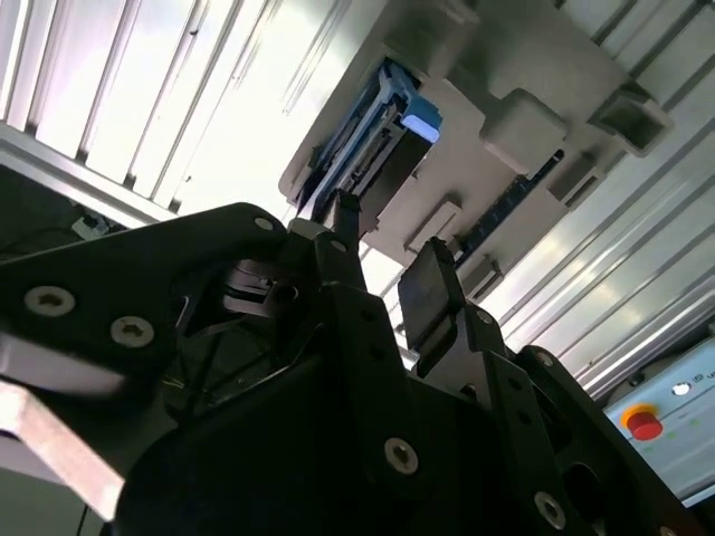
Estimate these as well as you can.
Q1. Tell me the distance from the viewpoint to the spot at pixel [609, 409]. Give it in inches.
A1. 17.9

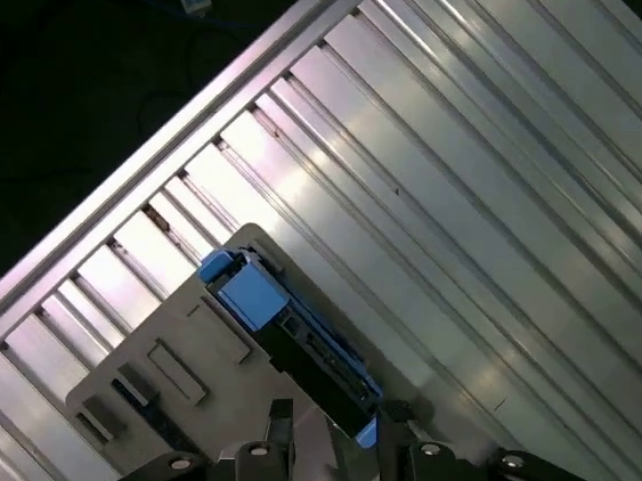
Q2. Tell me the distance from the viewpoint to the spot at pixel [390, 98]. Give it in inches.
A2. 15.1

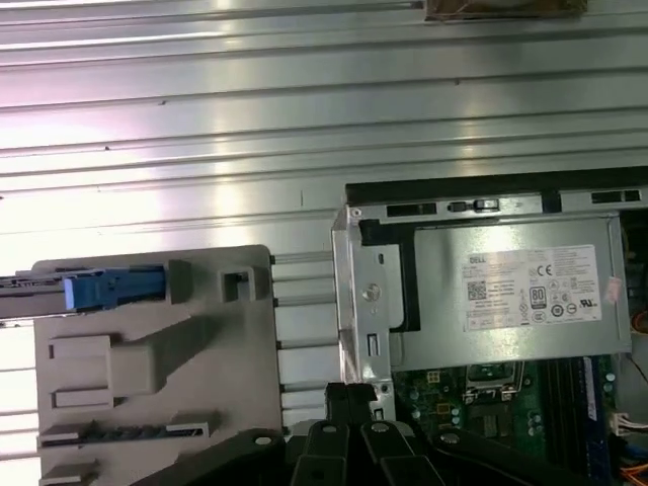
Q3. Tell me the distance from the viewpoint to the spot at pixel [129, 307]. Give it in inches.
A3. 14.2

